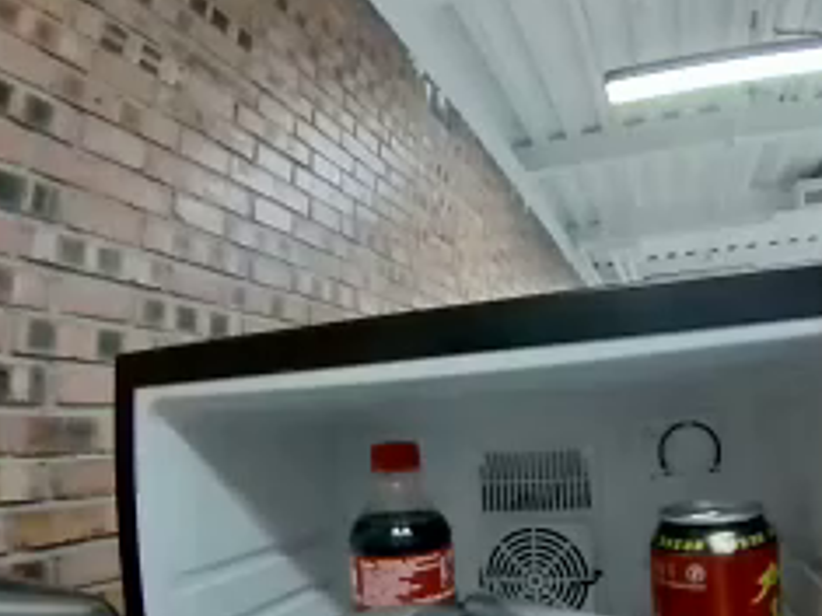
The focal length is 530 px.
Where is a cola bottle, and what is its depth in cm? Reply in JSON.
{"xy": [397, 530], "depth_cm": 28.3}
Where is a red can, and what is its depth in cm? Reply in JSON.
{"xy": [718, 579], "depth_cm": 21.9}
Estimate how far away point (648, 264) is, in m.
3.70
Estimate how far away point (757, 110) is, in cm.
257.7
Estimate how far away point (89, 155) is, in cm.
61.5
